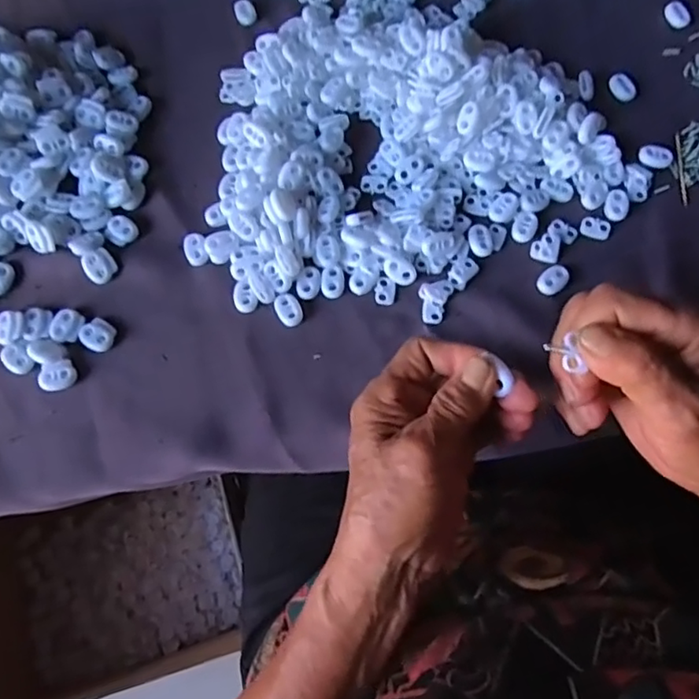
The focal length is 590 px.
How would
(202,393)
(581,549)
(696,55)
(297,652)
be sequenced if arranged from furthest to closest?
(696,55), (202,393), (581,549), (297,652)

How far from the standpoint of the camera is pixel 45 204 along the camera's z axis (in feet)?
1.306

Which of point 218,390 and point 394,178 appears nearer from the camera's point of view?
point 218,390

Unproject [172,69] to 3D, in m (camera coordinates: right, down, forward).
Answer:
(-0.134, -0.212, 0.449)

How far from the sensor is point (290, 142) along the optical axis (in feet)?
1.336

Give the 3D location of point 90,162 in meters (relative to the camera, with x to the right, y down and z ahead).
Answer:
(-0.177, -0.127, 0.403)

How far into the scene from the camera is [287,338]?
1.224 ft

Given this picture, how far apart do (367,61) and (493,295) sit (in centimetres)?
19.2

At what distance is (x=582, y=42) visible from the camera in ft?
1.462

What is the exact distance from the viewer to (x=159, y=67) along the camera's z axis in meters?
0.449

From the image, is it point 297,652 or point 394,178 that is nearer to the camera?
point 297,652

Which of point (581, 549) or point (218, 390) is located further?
point (218, 390)

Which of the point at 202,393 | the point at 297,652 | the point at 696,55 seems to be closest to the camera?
the point at 297,652

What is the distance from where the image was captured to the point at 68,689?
2.493 feet

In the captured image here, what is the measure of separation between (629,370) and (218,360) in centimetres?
23.5

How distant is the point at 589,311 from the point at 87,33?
1.388ft

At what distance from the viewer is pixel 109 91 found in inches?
16.81

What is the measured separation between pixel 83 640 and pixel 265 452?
635 mm

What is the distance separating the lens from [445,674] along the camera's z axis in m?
0.252

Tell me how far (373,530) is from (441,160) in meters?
0.265

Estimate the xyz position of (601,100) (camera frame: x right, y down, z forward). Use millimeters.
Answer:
(184, -182, 432)

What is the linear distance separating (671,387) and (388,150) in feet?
0.831

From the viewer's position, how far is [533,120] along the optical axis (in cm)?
40.2
